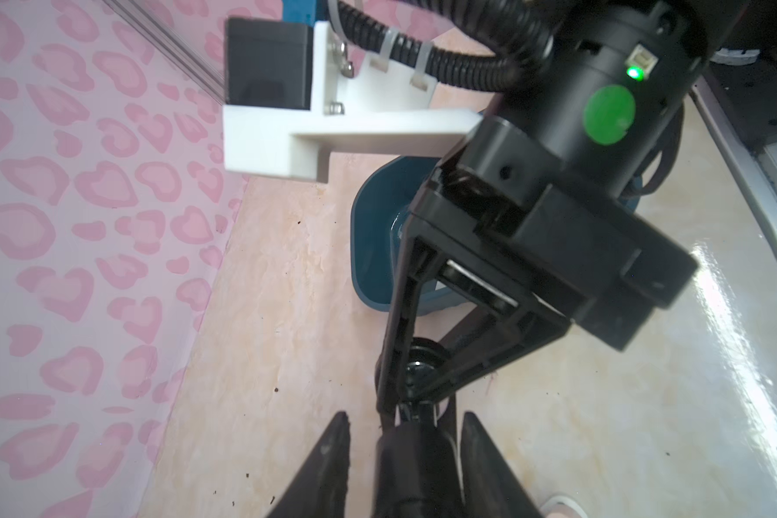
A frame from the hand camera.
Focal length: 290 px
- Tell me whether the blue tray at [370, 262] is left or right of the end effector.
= left
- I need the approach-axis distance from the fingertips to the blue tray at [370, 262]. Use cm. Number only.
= 22.2
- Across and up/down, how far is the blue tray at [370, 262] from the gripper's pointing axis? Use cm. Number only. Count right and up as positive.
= [-3.1, -5.6]
